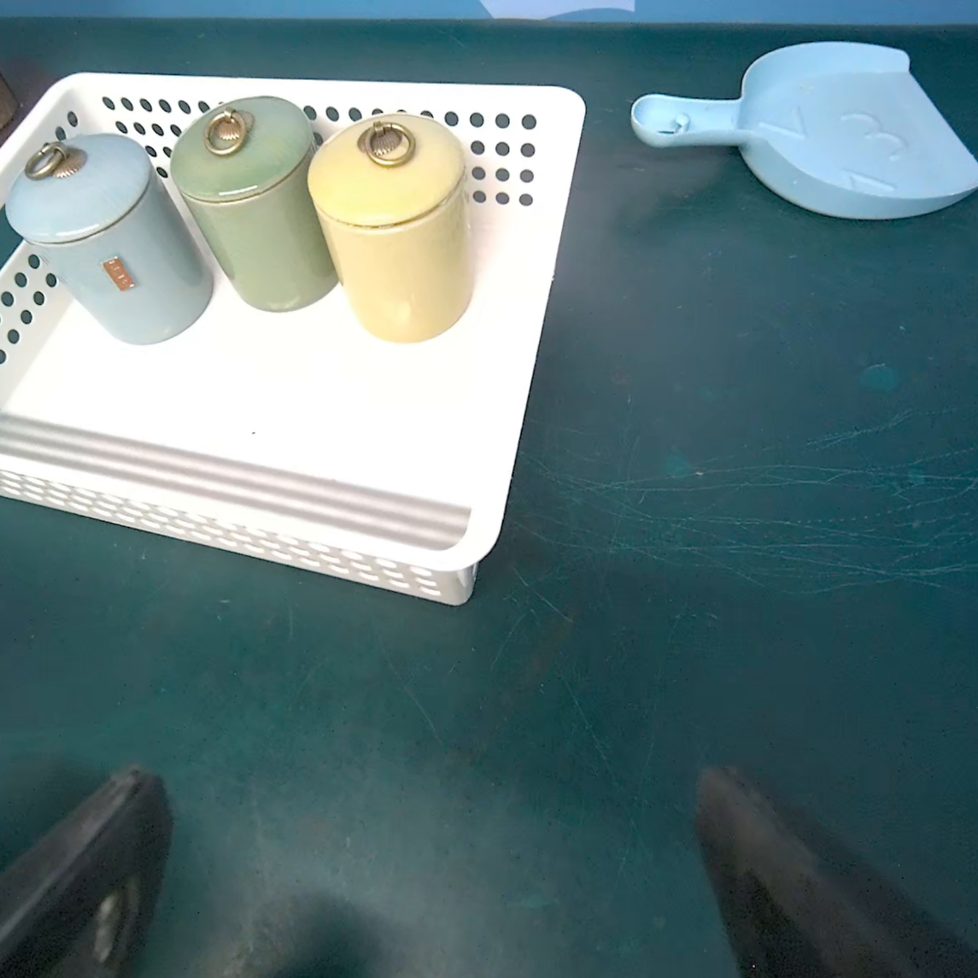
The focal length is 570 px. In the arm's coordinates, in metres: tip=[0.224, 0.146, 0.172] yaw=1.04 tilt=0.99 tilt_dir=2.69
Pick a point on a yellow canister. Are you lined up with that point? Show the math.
Yellow canister: at (389, 172)
Going straight down, the gripper lands at: (473, 836)
Error right in the picture ≈ -0.026 m
Error up in the picture ≈ 0.264 m
Picture right, in the arm's axes = (cos(yaw), sin(yaw)) = (cos(1.04), sin(1.04)) = (0.506, 0.862)
Picture up, in the arm's axes = (-sin(yaw), cos(yaw)) = (-0.862, 0.506)
Move = error right × picture right + error up × picture up = -0.026 × (0.506, 0.862) + 0.264 × (-0.862, 0.506) = (-0.241, 0.111) m
Goal = tip + move = (0.224, 0.146) + (-0.241, 0.111) = (-0.017, 0.257) m
Length of the move = √((-0.241)² + 0.111²) = 0.265 m
Lined up (within 0.02 m)? 0.265 ≥ 0.02, so no
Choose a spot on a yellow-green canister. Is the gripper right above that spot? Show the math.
Yellow-green canister: at (242, 158)
Going straight down, the gripper lands at: (473, 836)
Error right in the picture ≈ -0.107 m
Error up in the picture ≈ 0.291 m
Picture right, in the arm's axes = (cos(yaw), sin(yaw)) = (cos(1.04), sin(1.04)) = (0.506, 0.862)
Picture up, in the arm's axes = (-sin(yaw), cos(yaw)) = (-0.862, 0.506)
Move = error right × picture right + error up × picture up = -0.107 × (0.506, 0.862) + 0.291 × (-0.862, 0.506) = (-0.305, 0.055) m
Goal = tip + move = (0.224, 0.146) + (-0.305, 0.055) = (-0.081, 0.201) m
Length of the move = √((-0.305)² + 0.055²) = 0.310 m
Lined up (within 0.02 m)? 0.310 ≥ 0.02, so no
